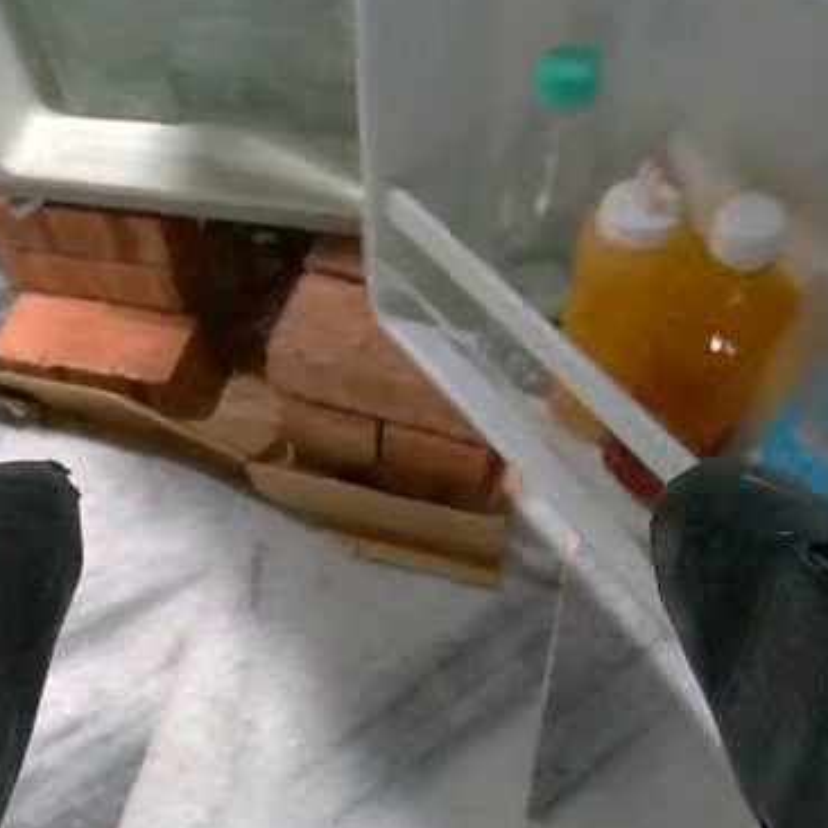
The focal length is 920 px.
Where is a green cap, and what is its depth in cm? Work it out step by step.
Position in the image: (568, 71)
Endpoints: (537, 78), (600, 78)
Span in pixels = 600 − 537 = 63 px
True span ≈ 2.9 cm
Depth = focal length × true span ÷ span in pixels = 920 × 2.9 ÷ 63 = 42.3 cm
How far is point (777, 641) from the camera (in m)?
0.07
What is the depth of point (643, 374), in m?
0.49
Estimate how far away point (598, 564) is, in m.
0.86
